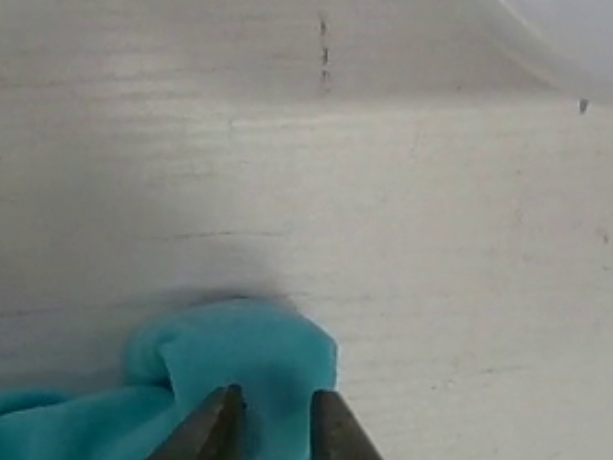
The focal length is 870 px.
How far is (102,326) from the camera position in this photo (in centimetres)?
17.8

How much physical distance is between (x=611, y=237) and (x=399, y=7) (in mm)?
76

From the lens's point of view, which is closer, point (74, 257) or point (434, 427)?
point (74, 257)

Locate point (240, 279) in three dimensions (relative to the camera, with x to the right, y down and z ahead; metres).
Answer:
(-0.014, 0.011, 0.185)

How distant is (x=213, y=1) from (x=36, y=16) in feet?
0.110

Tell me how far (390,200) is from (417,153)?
0.038 ft

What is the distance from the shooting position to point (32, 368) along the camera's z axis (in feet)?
0.574

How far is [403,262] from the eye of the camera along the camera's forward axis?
0.195 metres

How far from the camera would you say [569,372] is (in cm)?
21.3

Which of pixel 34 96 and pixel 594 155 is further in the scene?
pixel 594 155

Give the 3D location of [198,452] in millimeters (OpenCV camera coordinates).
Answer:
(-15, 30, 114)

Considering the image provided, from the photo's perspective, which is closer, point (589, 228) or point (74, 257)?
point (74, 257)

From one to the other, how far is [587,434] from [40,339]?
0.137 meters

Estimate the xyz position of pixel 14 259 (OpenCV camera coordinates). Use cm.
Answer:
(-5.7, 0.6, 17.1)

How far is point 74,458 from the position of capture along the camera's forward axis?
0.505 feet

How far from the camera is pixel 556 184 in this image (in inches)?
7.97

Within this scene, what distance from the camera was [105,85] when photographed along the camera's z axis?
170mm

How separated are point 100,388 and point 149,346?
1.8 centimetres

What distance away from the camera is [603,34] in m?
0.080

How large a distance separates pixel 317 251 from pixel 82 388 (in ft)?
0.188

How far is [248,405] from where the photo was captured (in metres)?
0.156

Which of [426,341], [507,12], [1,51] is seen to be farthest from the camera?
[426,341]

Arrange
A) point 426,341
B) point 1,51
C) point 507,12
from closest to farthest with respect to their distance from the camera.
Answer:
point 507,12 → point 1,51 → point 426,341
